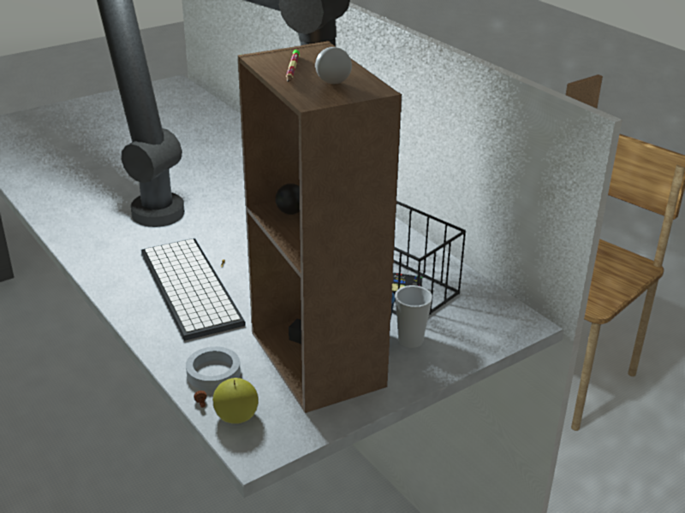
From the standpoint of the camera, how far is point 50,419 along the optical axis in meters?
2.98

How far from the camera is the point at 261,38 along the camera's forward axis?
2585mm

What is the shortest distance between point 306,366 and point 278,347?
213 mm

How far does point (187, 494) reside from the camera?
2.71 m

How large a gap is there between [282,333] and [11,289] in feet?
7.01

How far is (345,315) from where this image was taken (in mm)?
1573

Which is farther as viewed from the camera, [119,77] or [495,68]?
[119,77]

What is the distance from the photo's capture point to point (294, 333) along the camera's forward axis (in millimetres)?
1798

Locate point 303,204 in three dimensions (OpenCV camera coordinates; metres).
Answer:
(-0.061, -0.081, 1.417)

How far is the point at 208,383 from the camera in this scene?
5.535ft

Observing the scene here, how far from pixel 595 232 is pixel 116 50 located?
1.10 metres

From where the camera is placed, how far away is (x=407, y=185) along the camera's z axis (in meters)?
2.22

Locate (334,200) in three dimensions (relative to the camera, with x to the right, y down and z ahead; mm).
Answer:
(-13, -89, 1439)

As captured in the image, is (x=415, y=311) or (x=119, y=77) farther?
(x=119, y=77)

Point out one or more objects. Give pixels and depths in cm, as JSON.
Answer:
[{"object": "cup", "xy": [412, 315], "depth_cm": 175.9}, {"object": "ball", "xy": [288, 198], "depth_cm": 162.2}]

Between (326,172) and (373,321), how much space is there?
328 mm

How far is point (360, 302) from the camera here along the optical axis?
1.57 meters

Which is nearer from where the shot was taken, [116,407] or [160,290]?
[160,290]
